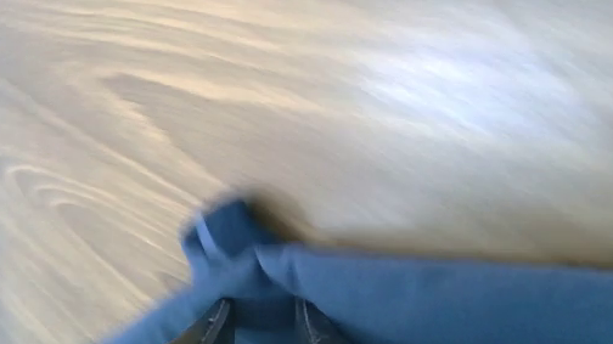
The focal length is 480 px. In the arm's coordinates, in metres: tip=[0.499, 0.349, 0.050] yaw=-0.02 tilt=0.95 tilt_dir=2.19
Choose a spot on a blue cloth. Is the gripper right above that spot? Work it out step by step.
Blue cloth: at (446, 325)
Where the gripper would land: (264, 306)
Offset right in the image ≈ 0.056 m
Offset up in the image ≈ 0.004 m
Image right, in the arm's axes = (cos(yaw), sin(yaw)) = (cos(-0.02), sin(-0.02)) = (1.000, -0.020)
Image up, in the arm's axes = (-sin(yaw), cos(yaw)) = (0.020, 1.000)
Move = offset right × image right + offset up × image up = 0.056 × (1.000, -0.020) + 0.004 × (0.020, 1.000) = (0.056, 0.003) m
New position = tip + move = (0.499, 0.349) + (0.056, 0.003) = (0.555, 0.352) m
Distance to move = √(0.056² + 0.003²) = 0.056 m
Lined up (within 0.02 m)? 0.056 ≥ 0.02, so no
